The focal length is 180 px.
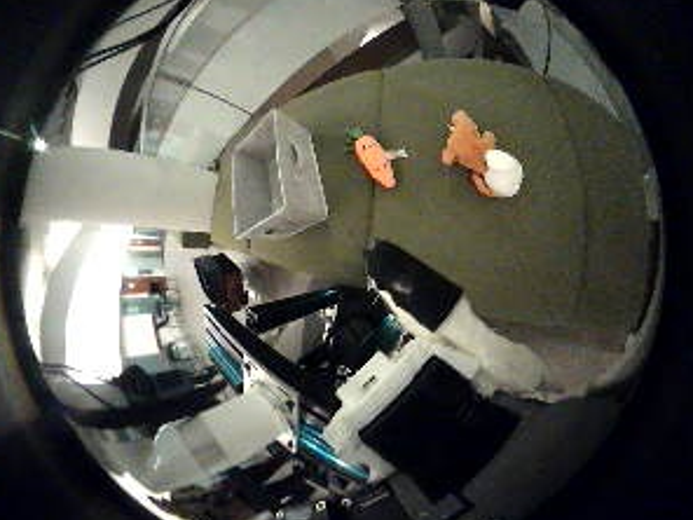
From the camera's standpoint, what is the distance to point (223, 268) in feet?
3.802

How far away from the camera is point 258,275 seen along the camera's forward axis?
145.0 centimetres

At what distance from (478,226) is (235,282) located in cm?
142.9

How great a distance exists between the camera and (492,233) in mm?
305

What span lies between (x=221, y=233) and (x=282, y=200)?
0.622 metres

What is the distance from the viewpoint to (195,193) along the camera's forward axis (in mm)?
1046

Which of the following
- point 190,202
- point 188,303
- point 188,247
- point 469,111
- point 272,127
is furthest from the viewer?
point 188,303

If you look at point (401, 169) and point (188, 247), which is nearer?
point (401, 169)

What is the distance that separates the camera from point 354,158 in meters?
0.456

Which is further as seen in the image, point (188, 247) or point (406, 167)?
point (188, 247)

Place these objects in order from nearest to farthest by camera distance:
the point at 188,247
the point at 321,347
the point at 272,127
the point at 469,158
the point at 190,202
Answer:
the point at 469,158 → the point at 272,127 → the point at 321,347 → the point at 190,202 → the point at 188,247

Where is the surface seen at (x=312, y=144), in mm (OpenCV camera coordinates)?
(-117, -401, 528)

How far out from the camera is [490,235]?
0.308 meters

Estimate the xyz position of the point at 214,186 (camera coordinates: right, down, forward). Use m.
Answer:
(-1.112, -0.607, 1.169)

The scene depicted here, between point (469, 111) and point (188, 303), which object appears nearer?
point (469, 111)

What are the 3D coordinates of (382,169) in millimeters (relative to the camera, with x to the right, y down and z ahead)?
(85, -207, 371)

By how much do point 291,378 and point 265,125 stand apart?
0.648 m

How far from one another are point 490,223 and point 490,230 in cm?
1.5

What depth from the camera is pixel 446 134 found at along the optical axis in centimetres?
33.1

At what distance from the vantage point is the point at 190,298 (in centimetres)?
289.1

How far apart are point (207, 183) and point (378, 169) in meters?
1.477

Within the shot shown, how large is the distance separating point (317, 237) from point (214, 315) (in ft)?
1.174

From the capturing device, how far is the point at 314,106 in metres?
0.526
